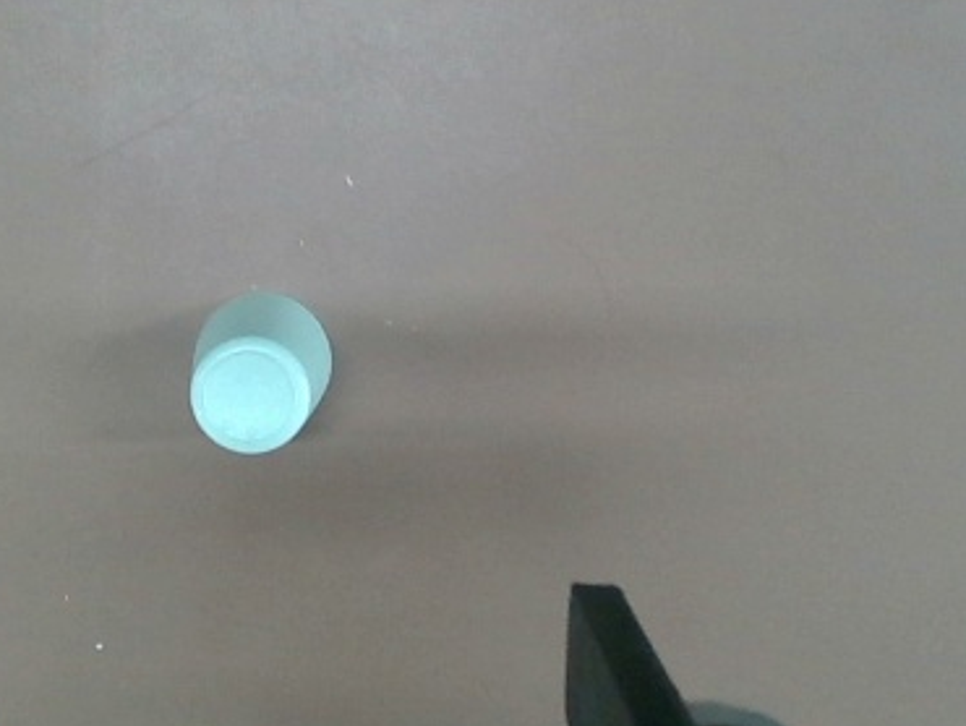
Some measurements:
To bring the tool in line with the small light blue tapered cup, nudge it left.
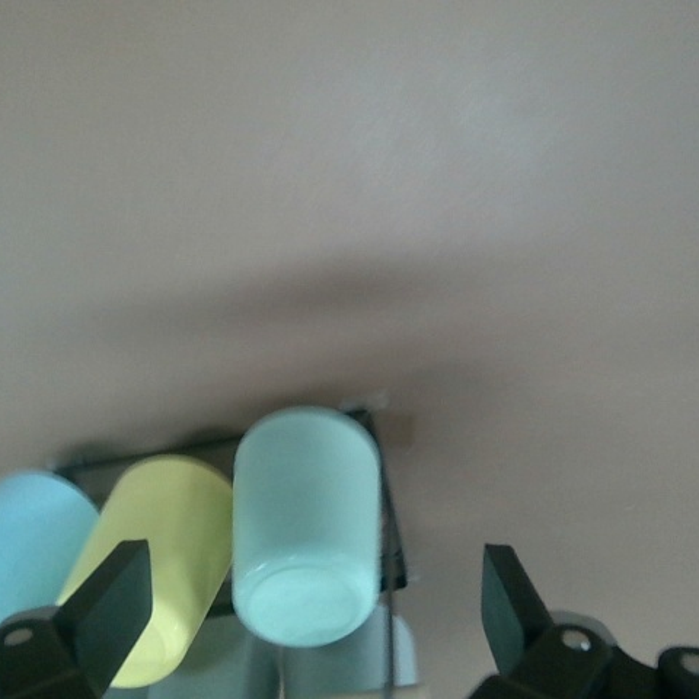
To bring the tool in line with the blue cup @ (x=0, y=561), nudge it left.
